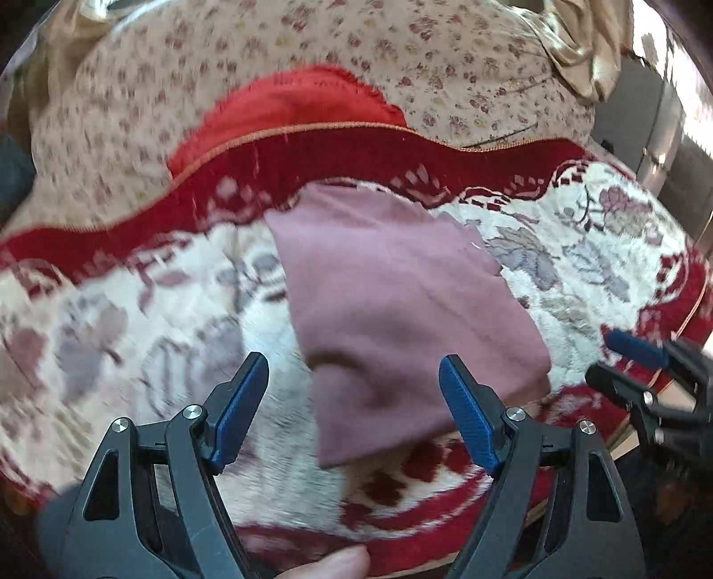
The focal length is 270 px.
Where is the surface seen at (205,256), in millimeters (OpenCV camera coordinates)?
(-155, -37, 259)

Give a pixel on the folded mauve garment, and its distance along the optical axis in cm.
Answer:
(401, 302), 19.1 cm

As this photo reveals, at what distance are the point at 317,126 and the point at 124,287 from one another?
1.061 feet

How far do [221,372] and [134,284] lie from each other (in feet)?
0.616

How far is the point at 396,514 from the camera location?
135mm

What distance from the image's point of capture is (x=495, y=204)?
0.408 m

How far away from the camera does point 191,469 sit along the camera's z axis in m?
0.049

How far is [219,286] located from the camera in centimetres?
23.1

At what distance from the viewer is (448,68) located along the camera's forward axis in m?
0.422

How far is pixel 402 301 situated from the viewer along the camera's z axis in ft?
0.629

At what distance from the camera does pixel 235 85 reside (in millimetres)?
361

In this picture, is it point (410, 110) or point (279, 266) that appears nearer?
point (279, 266)

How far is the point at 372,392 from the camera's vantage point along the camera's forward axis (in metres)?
0.171

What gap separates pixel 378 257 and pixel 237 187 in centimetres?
20.2

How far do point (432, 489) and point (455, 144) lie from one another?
544 mm

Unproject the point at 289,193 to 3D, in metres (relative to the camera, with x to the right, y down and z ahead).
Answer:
(-0.074, -0.116, 0.304)

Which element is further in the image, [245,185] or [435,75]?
[435,75]

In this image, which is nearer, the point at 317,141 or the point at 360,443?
the point at 360,443
